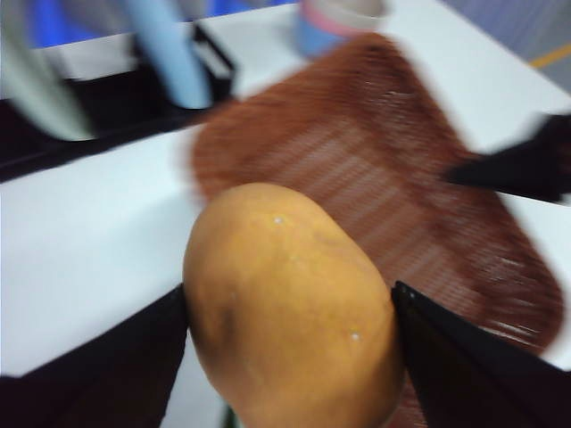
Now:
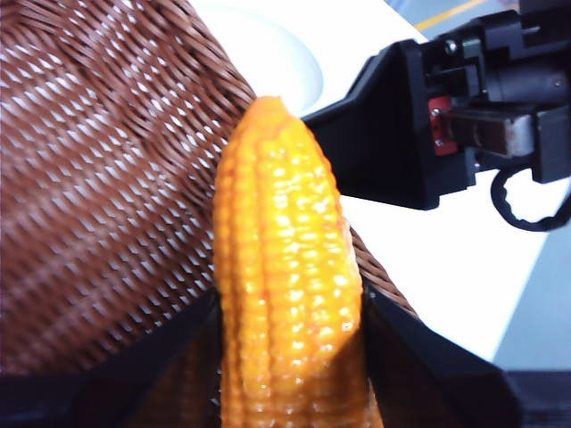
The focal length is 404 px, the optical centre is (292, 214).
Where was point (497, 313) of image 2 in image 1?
out of view
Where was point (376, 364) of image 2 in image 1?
on the gripper
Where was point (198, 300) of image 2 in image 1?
on the gripper
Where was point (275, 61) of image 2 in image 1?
hidden
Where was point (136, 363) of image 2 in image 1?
on the gripper
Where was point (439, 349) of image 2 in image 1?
on the gripper
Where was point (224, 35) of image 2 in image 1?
hidden
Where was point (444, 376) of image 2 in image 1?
on the gripper
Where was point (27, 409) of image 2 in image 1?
on the gripper
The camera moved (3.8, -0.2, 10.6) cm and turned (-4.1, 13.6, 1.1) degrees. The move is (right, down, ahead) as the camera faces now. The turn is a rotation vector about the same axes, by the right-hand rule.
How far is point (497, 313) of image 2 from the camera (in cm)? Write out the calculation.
In image 1: out of view, so can't triangulate
Depth ≈ 48.9 cm
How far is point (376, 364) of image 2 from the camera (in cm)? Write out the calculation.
In image 1: it moves with the camera, so can't triangulate
Depth ≈ 11.0 cm
